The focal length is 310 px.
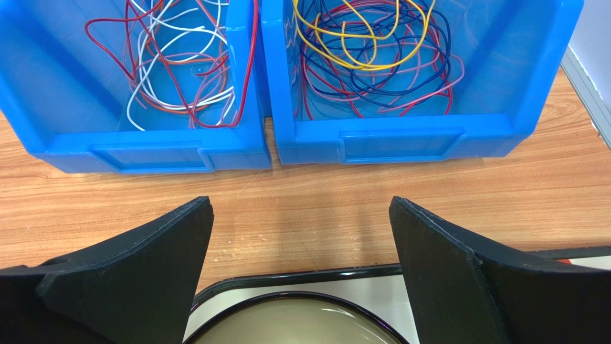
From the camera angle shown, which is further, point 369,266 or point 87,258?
point 369,266

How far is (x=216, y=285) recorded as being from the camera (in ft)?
0.623

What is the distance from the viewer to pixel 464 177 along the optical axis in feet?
0.745

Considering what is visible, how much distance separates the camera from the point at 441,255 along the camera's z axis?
0.094 metres

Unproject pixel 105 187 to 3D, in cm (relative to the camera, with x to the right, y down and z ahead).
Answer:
(-15.6, 1.3, 24.3)

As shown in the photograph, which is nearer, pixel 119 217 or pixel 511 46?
pixel 511 46

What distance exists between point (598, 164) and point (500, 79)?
114 millimetres

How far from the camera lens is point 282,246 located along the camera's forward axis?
214mm

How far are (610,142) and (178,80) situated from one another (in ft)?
1.162

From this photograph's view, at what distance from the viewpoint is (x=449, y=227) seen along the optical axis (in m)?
0.102

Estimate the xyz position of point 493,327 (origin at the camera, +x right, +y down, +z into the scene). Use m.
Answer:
(0.044, 0.036, 0.069)

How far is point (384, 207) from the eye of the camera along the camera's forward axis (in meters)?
0.222

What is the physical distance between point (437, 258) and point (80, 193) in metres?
0.263

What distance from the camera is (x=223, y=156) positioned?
7.81 inches

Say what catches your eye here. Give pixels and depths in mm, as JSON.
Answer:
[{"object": "white tray", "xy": [301, 275], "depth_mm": 193}, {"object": "dark-rimmed bowl", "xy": [306, 327], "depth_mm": 138}]

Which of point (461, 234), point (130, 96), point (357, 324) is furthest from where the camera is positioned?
point (130, 96)

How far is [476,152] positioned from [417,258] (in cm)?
12.1

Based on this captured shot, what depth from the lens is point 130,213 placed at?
0.761 ft
